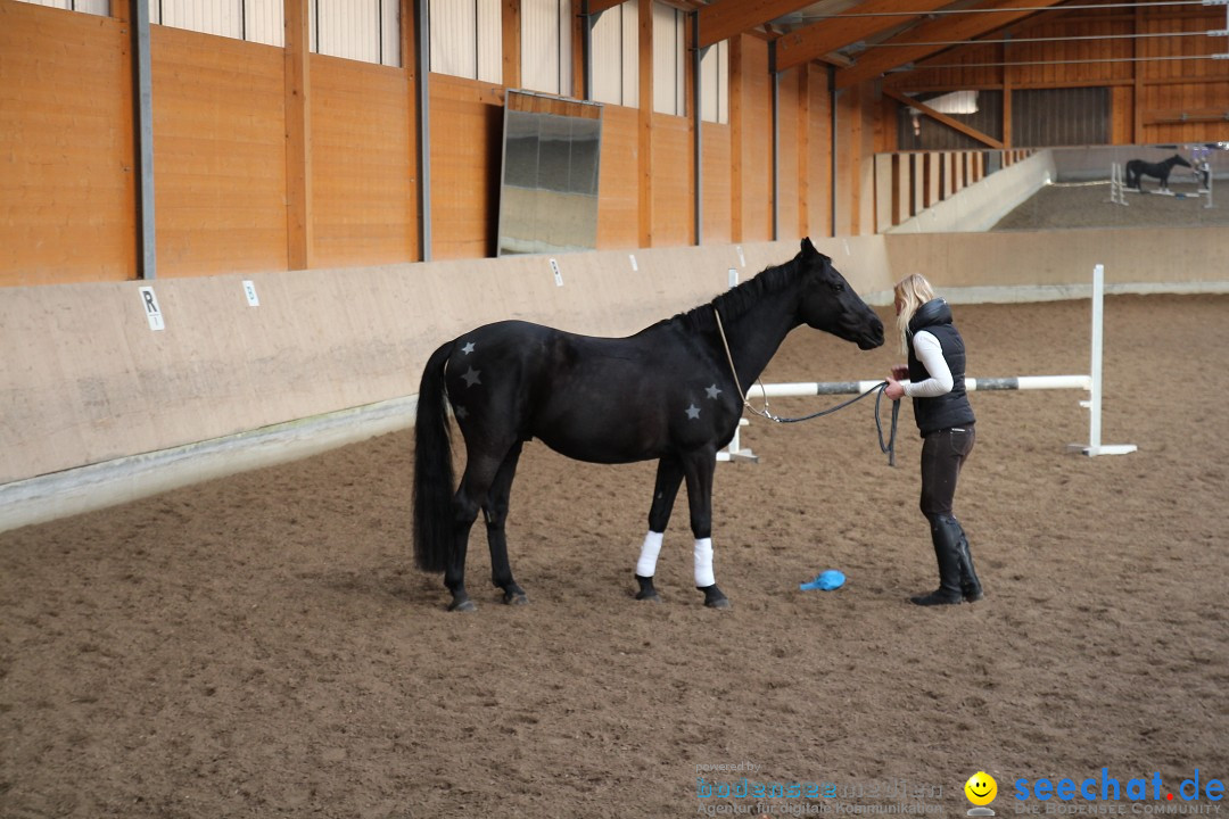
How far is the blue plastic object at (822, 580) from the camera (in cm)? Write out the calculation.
Edge pixels: (801, 583), (845, 581)
True size ≈ 21.0 cm
Size in pixels = sqrt((845 - 801)^2 + (583 - 581)^2) = 44 px
Focal length ≈ 1330 px
Distance = focal length * true size / size in pixels = 1330 * 21.0 / 44 = 634.8 cm
